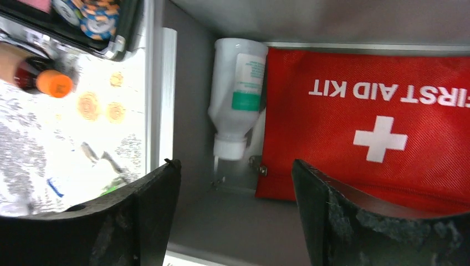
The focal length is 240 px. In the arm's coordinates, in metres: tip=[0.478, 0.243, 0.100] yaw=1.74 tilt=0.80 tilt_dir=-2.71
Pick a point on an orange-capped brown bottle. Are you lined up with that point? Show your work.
Orange-capped brown bottle: at (28, 72)
Spot straight below the gripper: (261, 144)
Gap right in the picture: about -0.253 m
Gap up in the picture: about 0.077 m
Picture right, in the arm's axes = (cos(yaw), sin(yaw)) = (cos(1.74), sin(1.74)) = (-0.168, 0.986)
Picture up, in the arm's axes = (-sin(yaw), cos(yaw)) = (-0.986, -0.168)
Move = gap right * picture right + gap up * picture up = -0.253 * (-0.168, 0.986) + 0.077 * (-0.986, -0.168) = (-0.033, -0.262) m
New position = tip + move = (0.478, 0.243) + (-0.033, -0.262) = (0.445, -0.019) m
Distance to move = sqrt((-0.033)^2 + (-0.262)^2) = 0.264 m
Lined up (within 0.02 m)? 0.264 >= 0.02, so no
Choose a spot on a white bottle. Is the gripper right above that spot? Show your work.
White bottle: at (240, 54)
Spot straight below the gripper: (261, 144)
Gap right in the picture: about -0.008 m
Gap up in the picture: about 0.077 m
Picture right, in the arm's axes = (cos(yaw), sin(yaw)) = (cos(1.74), sin(1.74)) = (-0.168, 0.986)
Picture up, in the arm's axes = (-sin(yaw), cos(yaw)) = (-0.986, -0.168)
Move = gap right * picture right + gap up * picture up = -0.008 * (-0.168, 0.986) + 0.077 * (-0.986, -0.168) = (-0.075, -0.021) m
New position = tip + move = (0.478, 0.243) + (-0.075, -0.021) = (0.403, 0.222) m
Distance to move = sqrt((-0.075)^2 + (-0.021)^2) = 0.078 m
Lined up (within 0.02 m)? 0.078 >= 0.02, so no
